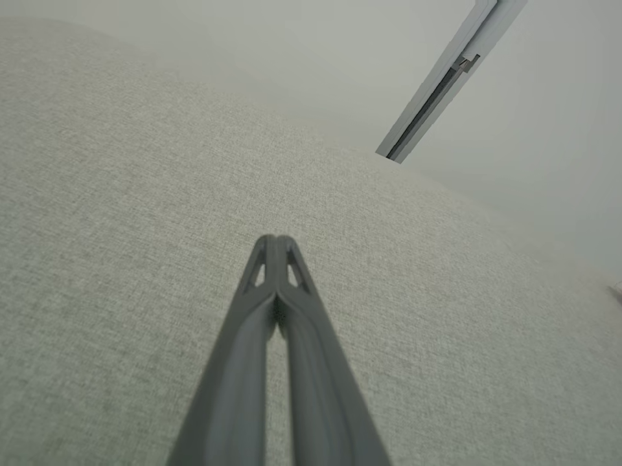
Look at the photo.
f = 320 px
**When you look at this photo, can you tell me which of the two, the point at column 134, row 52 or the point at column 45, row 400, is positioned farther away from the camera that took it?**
The point at column 134, row 52

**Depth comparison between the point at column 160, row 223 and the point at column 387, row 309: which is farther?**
The point at column 387, row 309

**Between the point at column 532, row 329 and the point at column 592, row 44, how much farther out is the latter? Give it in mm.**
Approximately 309 mm

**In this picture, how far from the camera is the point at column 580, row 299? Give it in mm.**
Approximately 348 mm

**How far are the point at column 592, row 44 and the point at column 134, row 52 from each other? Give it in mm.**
Approximately 764 mm

